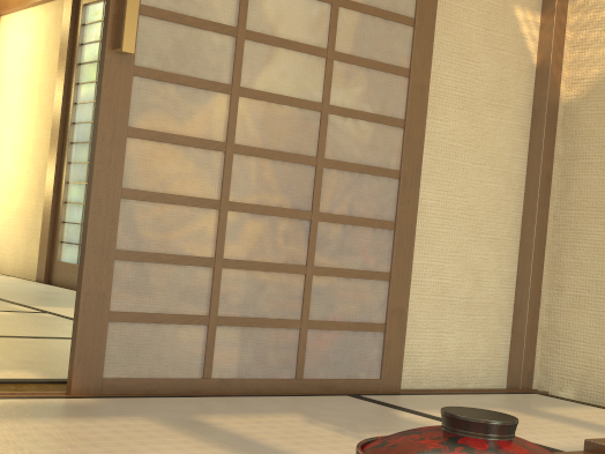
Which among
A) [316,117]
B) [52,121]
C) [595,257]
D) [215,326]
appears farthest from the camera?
[52,121]

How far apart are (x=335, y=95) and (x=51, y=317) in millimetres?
2258

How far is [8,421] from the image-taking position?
240cm

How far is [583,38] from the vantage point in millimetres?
4243

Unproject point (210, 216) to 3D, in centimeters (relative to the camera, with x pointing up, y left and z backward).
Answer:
(3, 28, -316)

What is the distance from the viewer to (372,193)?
11.8 ft

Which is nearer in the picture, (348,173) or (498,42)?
(348,173)

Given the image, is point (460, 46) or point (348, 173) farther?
point (460, 46)

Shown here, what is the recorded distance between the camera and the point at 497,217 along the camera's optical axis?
4172 millimetres

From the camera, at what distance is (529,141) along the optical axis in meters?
4.27

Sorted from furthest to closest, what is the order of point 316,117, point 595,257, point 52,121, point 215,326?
point 52,121, point 595,257, point 316,117, point 215,326

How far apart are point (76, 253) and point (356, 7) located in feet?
14.4

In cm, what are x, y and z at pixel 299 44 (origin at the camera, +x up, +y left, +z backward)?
(59, 1, -334)

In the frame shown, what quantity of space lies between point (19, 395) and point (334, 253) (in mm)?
1211

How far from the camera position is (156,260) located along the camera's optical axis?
3033 millimetres

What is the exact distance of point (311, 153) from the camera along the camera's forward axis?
11.2 feet

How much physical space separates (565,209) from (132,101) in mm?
2031

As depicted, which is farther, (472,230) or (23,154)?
(23,154)

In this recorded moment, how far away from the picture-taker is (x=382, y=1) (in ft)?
11.7

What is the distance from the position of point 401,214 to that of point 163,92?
3.48 feet

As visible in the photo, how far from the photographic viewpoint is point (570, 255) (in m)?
4.20

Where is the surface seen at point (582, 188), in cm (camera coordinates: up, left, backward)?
(15, -110, -419)

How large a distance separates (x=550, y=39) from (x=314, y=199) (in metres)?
1.42
